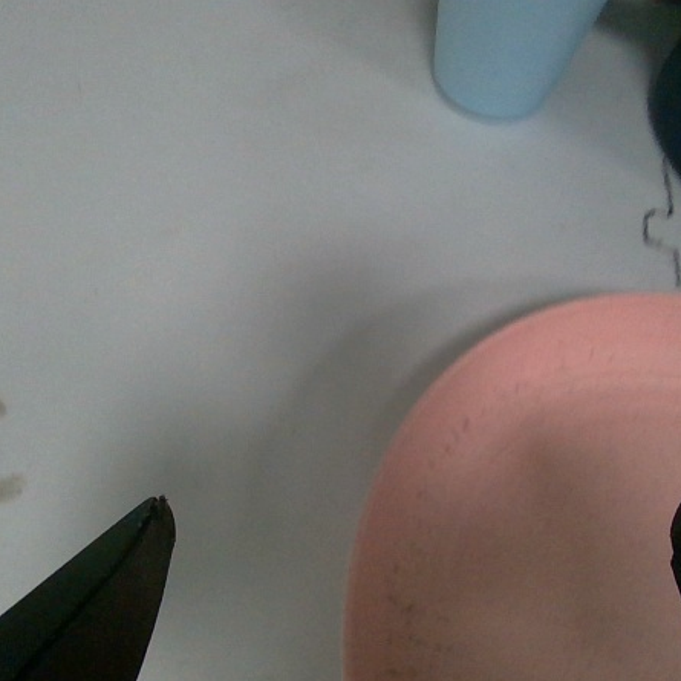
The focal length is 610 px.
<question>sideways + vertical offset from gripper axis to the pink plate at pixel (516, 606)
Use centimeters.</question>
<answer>right: 4.4; down: 9.4</answer>
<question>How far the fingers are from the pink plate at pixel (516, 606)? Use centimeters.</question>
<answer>11.8</answer>
